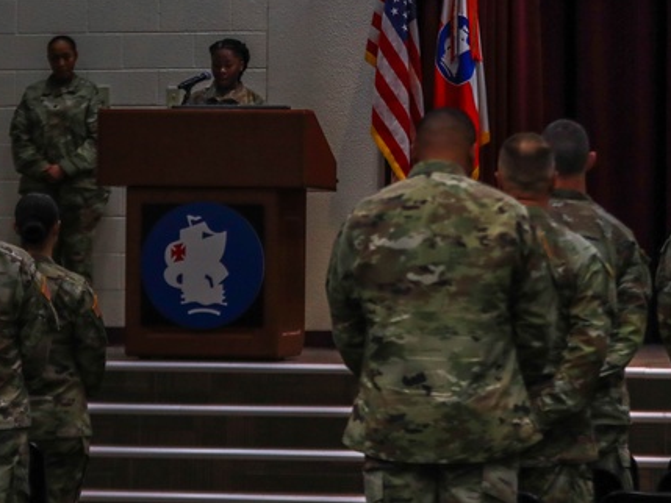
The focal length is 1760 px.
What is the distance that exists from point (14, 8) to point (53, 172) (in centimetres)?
115

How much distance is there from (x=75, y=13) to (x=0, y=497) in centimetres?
539

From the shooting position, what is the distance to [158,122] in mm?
8295

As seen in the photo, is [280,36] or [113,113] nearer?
[113,113]

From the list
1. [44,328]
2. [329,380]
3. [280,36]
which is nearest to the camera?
[44,328]

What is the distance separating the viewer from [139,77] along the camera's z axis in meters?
10.3

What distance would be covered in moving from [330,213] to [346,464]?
2.58m

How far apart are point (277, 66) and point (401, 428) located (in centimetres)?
577

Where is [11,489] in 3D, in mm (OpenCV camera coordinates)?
(-1017, 748, 5576)

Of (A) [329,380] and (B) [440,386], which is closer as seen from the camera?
(B) [440,386]

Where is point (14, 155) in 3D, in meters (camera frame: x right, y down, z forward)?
(-1.85, -0.56, 10.19)

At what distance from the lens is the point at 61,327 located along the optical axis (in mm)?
6097

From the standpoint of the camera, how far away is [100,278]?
1044cm

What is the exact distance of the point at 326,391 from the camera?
8.16 meters

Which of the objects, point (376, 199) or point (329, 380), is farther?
point (329, 380)

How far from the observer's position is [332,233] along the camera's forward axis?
10.1m

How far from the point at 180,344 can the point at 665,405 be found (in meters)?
2.28

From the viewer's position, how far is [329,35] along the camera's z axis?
1015 centimetres

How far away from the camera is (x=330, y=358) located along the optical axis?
877 cm

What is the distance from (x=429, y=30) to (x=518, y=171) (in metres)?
4.85

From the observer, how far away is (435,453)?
15.2 feet

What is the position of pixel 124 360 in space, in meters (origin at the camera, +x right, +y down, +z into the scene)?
(-1.02, 0.52, 8.55)

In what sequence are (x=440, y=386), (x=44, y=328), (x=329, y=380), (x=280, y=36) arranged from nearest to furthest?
(x=440, y=386) → (x=44, y=328) → (x=329, y=380) → (x=280, y=36)
